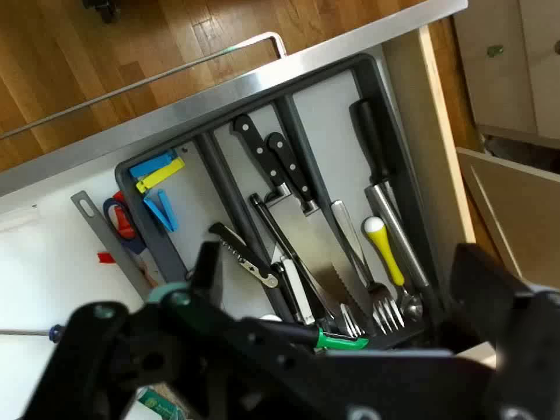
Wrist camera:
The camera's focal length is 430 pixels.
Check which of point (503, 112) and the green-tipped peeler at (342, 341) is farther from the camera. Point (503, 112).
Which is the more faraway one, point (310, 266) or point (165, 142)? Point (310, 266).
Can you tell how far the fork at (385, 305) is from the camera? Approx. 64 centimetres.
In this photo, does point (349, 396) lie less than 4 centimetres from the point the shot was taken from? No.
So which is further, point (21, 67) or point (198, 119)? Point (21, 67).
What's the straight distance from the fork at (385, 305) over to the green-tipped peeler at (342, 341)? Approx. 8 centimetres.
